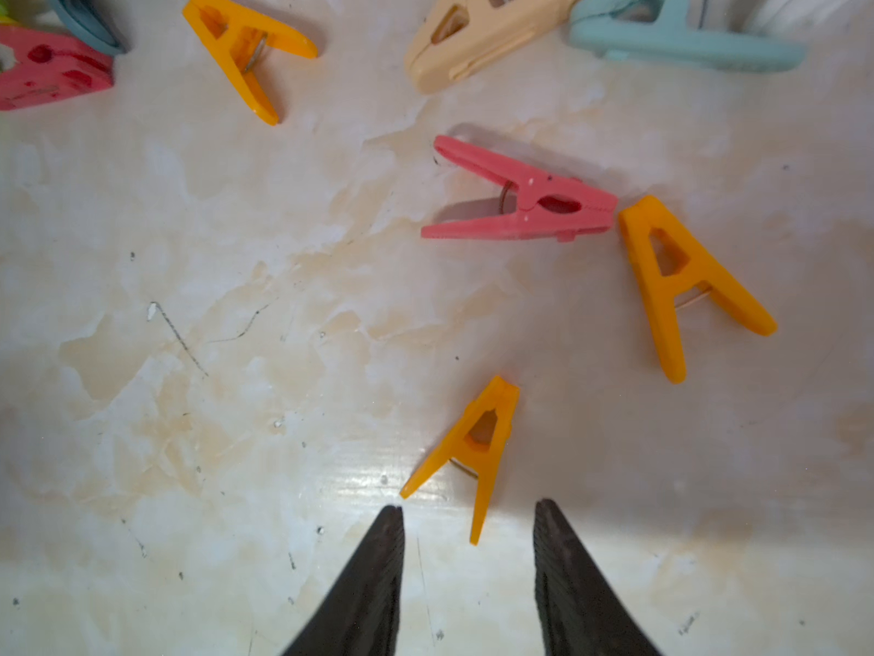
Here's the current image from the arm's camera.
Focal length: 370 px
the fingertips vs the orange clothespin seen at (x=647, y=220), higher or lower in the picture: Lower.
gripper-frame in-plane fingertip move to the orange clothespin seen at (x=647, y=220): Right: 0.050 m, up: 0.064 m.
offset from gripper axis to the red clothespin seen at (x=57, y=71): Left: 0.152 m, up: 0.104 m.
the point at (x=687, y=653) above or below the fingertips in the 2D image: Below.
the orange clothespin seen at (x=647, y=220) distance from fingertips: 0.094 m.
